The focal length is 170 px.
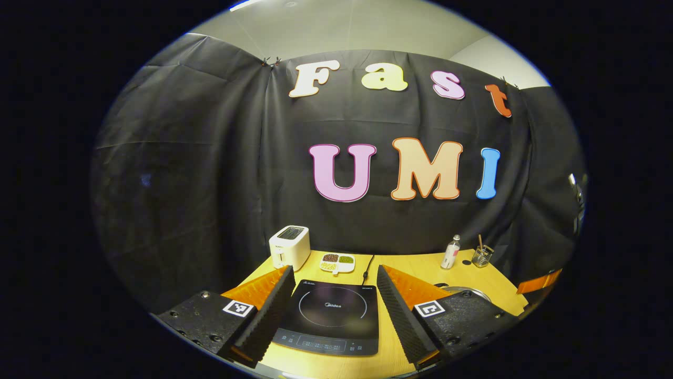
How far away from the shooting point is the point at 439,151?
620mm

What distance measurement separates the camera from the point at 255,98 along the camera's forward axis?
706 millimetres

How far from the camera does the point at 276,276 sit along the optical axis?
0.380 feet

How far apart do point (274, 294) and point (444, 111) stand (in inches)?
35.28

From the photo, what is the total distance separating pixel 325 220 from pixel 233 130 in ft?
2.179

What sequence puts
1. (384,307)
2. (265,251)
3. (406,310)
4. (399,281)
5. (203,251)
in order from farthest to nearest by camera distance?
(265,251), (203,251), (384,307), (399,281), (406,310)

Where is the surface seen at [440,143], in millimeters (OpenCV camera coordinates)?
(460, -249, 613)

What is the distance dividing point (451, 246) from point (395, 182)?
411mm

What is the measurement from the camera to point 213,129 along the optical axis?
522 millimetres

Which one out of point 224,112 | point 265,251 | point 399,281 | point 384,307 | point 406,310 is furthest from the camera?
point 265,251

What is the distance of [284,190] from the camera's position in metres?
0.796

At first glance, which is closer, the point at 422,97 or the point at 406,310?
the point at 406,310

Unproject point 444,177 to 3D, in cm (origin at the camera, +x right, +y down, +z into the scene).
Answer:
(48.0, -7.7, 63.8)

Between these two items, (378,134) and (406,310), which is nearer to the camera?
(406,310)

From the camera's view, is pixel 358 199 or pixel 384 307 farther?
pixel 358 199

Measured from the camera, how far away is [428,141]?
62.3cm

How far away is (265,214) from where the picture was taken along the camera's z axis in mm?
830

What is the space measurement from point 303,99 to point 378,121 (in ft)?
1.301

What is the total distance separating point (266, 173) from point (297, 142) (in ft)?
0.790

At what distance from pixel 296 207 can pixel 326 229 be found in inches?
7.49

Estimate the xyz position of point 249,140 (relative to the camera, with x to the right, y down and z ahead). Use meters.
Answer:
(-0.446, -0.303, 0.732)

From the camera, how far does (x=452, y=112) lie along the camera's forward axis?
1.883 ft

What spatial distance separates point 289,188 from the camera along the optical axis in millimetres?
791
